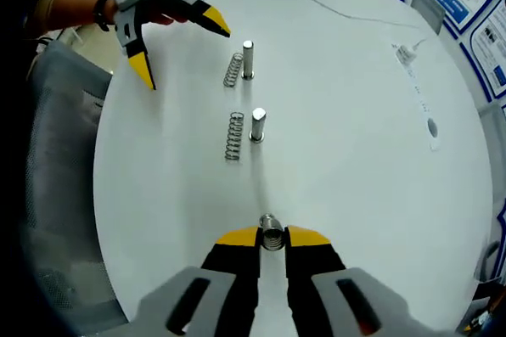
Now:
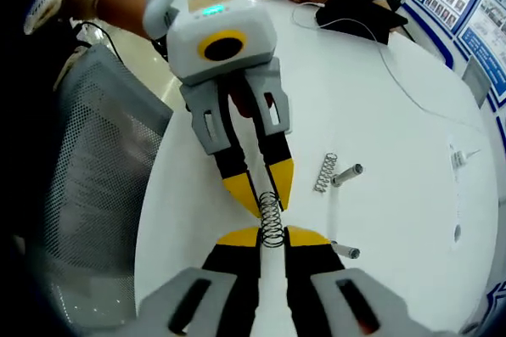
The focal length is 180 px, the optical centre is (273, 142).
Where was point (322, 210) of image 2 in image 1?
[239, 105]
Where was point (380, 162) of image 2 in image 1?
[299, 57]
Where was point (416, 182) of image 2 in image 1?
[352, 73]
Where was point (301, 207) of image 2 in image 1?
[217, 106]
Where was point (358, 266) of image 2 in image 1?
[301, 159]
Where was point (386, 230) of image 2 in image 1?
[325, 117]
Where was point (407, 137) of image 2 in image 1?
[331, 38]
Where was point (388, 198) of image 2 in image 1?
[317, 86]
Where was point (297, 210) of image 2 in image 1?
[214, 109]
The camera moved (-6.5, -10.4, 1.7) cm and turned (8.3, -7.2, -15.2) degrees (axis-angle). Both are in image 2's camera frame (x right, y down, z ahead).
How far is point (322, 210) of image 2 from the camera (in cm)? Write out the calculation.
In image 1: (239, 105)
Lens distortion: too large to triangulate
Depth ≈ 20.3 cm
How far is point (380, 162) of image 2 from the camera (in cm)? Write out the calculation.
In image 1: (299, 57)
Lens distortion: too large to triangulate
Depth ≈ 23.8 cm
